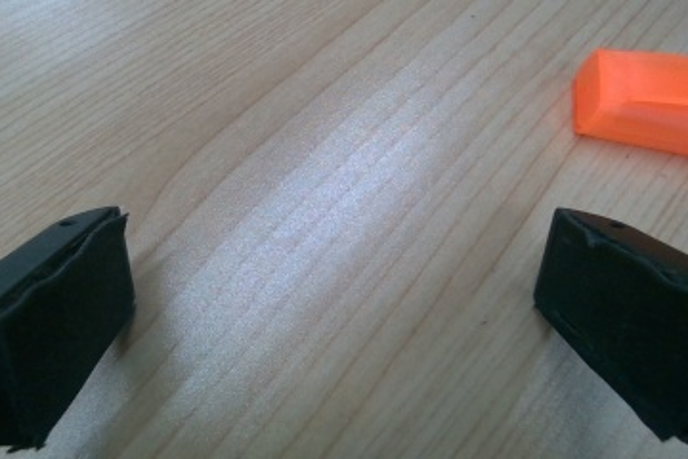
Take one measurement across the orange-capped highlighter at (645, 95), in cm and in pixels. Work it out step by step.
Actual span ≈ 2.3 cm
Endpoints: (639, 144), (652, 53)
Span in pixels = √((652 − 639)² + (144 − 53)²) = 92 px
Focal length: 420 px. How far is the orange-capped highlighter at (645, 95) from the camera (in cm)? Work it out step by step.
Distance from the camera = focal length × actual span ÷ span in pixels = 420 × 2.3 ÷ 92 = 10.5 cm
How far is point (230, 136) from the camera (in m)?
0.114
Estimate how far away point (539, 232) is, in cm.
10.3
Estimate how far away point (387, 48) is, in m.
0.126
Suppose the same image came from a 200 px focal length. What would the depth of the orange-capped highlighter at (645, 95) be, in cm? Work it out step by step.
Distance from the camera = focal length × actual span ÷ span in pixels = 200 × 2.3 ÷ 92 = 5.0 cm
